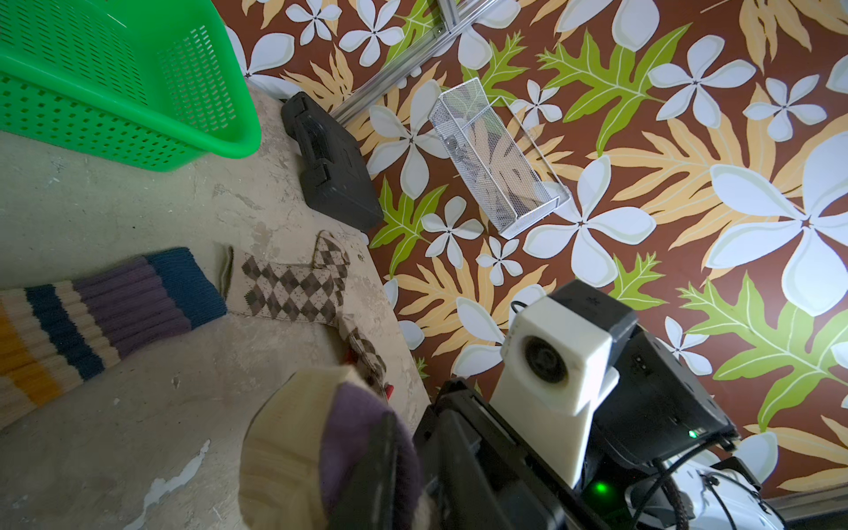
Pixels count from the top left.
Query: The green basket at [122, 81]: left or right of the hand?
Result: Left.
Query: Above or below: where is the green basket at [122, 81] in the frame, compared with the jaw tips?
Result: Above.
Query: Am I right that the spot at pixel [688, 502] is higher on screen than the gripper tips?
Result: No.
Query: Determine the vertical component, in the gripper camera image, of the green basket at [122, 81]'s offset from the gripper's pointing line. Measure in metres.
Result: 0.105 m up.
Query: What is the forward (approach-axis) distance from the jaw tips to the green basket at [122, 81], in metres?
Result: About 0.299 m.
